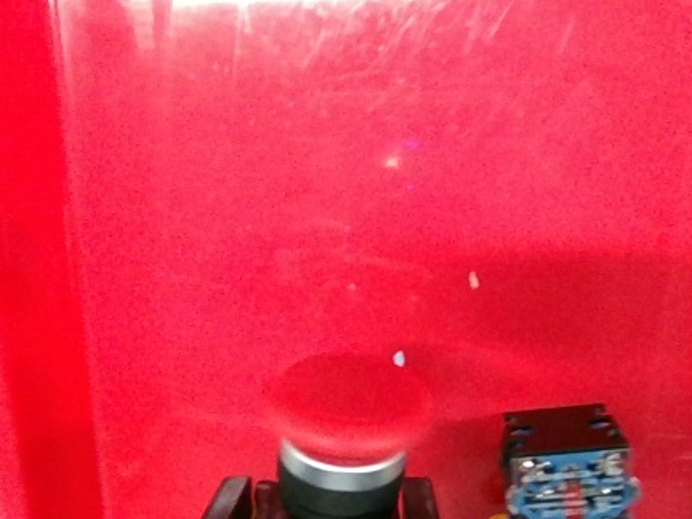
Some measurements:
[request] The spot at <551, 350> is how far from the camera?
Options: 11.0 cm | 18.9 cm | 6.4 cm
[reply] 18.9 cm
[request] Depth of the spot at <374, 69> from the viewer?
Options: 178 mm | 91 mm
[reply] 178 mm
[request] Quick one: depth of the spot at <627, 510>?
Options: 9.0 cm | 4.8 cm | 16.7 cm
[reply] 16.7 cm
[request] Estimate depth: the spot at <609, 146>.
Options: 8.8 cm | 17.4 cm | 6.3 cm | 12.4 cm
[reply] 17.4 cm
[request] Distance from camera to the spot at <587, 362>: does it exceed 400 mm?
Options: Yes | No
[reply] No
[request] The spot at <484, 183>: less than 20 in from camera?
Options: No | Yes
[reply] Yes
